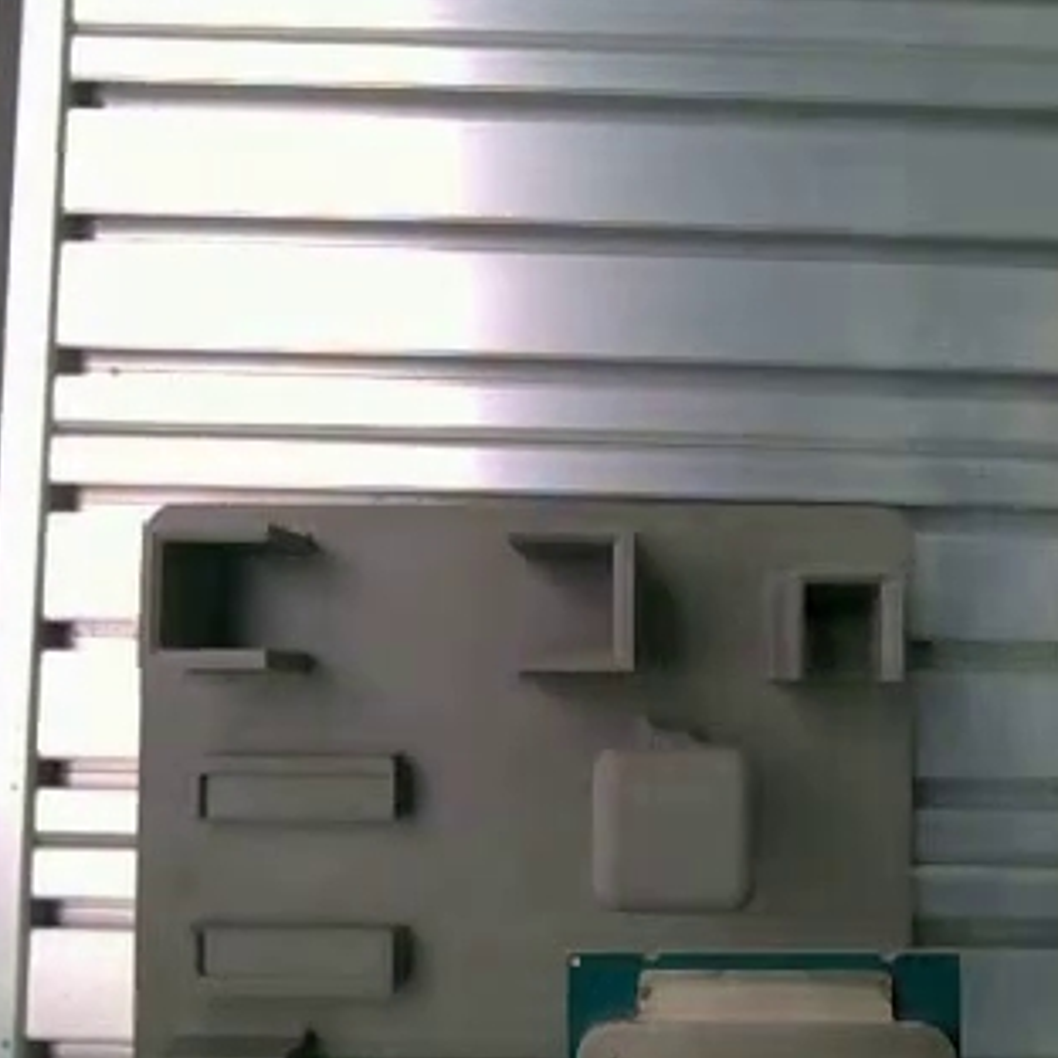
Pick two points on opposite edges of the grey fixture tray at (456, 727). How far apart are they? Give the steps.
True span ≈ 21.7 cm
Edges: (140, 869), (910, 869)
Apparent span = 910 - 140 = 770 px
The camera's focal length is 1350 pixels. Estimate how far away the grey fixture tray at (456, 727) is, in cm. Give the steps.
Distance = focal length · true span / apparent span = 1350 · 21.7 / 770 = 38.0 cm
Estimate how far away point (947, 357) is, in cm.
39.5
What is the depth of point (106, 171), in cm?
39.4
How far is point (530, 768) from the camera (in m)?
0.381
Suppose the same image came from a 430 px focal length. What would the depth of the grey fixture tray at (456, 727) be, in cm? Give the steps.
Distance = focal length · true span / apparent span = 430 · 21.7 / 770 = 12.1 cm
